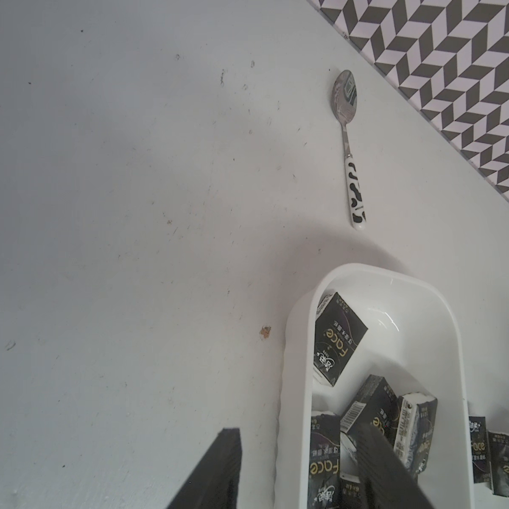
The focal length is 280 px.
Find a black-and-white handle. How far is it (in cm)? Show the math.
Location: (353, 184)
Edges: (347, 154), (360, 229)
Apparent span = √((360 − 347)² + (229 − 154)²) = 76 px
Actual span ≈ 9.0 cm
Distance from the camera = focal length × actual span ÷ apparent span = 280 × 9.0 ÷ 76 = 33.2 cm
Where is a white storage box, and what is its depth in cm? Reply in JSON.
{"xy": [410, 350], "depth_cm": 30.6}
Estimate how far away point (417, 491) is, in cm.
6.3
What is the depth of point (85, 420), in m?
0.19
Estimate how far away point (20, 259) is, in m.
0.19
